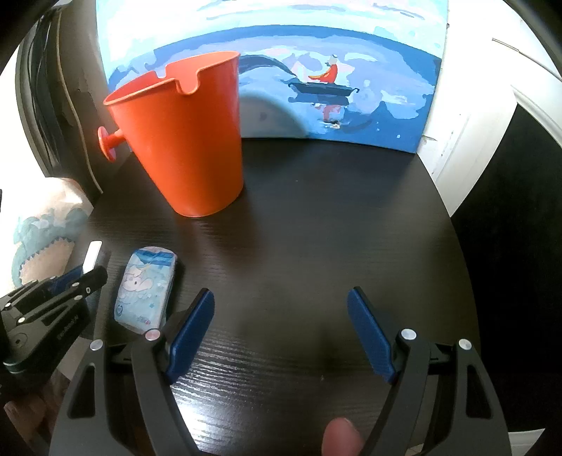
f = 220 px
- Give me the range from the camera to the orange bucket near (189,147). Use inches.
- It's about 6in away.
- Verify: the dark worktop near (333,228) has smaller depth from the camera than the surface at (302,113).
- yes
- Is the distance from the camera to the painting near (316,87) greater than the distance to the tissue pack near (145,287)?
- yes
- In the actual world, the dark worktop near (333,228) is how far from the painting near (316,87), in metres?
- They're about 0.18m apart.
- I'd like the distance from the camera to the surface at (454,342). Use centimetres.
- It's roughly 14cm from the lens.
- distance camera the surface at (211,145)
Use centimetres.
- Roughly 15cm from the viewpoint.
